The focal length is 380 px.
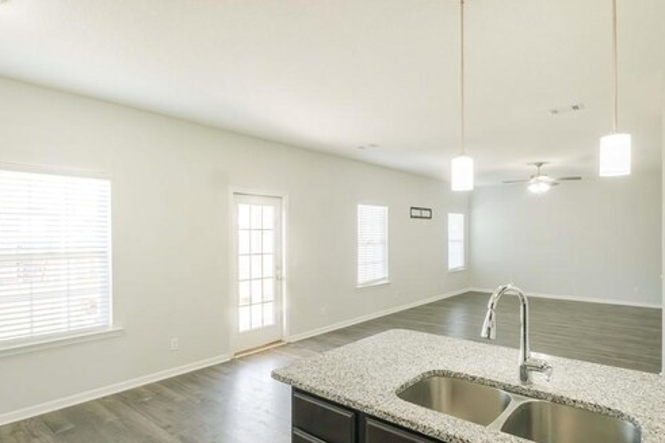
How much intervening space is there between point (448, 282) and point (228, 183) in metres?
6.21

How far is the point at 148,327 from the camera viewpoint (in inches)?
157

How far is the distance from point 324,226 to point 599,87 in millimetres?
3836

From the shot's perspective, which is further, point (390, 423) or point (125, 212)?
point (125, 212)

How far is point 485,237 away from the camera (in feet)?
31.6

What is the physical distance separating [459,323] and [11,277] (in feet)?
18.9

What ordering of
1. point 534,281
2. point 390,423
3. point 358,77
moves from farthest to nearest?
point 534,281 > point 358,77 > point 390,423

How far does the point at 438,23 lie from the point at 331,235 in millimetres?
3999

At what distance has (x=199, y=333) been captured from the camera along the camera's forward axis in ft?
14.4

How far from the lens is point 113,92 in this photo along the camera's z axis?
3.56 meters

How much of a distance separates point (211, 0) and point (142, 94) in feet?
5.74

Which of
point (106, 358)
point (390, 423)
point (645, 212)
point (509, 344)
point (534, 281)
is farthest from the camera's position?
point (534, 281)

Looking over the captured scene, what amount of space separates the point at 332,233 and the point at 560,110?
3477 mm

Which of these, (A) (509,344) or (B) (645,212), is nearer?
(A) (509,344)

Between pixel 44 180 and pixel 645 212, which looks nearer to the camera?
pixel 44 180

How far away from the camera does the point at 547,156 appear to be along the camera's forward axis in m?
5.78

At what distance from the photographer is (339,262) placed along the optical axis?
20.0 feet

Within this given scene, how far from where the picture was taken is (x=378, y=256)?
6.99 m

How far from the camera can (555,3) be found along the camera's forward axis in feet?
6.63

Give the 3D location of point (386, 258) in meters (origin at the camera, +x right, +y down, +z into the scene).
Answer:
(1.05, 0.71, 7.12)

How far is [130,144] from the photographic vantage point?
395 centimetres

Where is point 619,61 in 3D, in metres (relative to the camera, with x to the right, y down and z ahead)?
(2.04, -1.13, 2.62)

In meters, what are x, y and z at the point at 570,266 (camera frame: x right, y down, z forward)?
(5.46, 1.03, 8.24)
